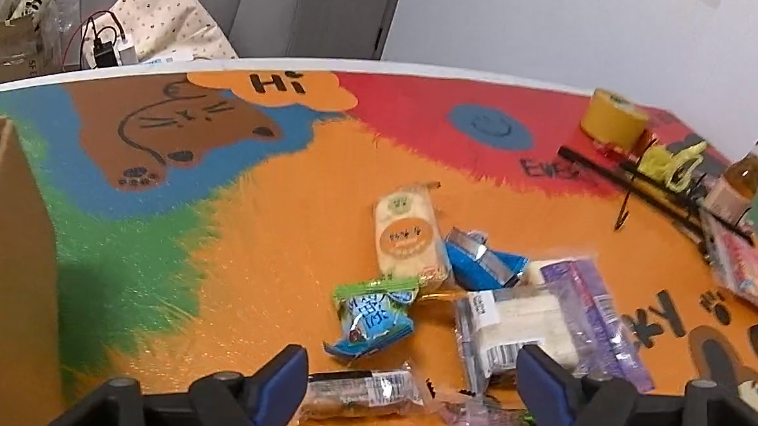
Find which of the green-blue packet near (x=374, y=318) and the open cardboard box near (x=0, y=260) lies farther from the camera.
That's the green-blue packet.
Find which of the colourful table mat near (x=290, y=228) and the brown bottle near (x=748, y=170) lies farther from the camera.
That's the brown bottle.
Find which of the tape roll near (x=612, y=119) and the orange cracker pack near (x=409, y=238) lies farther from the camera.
That's the tape roll.
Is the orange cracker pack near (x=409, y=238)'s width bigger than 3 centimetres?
Yes
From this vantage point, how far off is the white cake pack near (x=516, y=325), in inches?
Roughly 10 inches.
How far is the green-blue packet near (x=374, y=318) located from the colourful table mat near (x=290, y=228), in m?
Estimated: 0.10 metres.
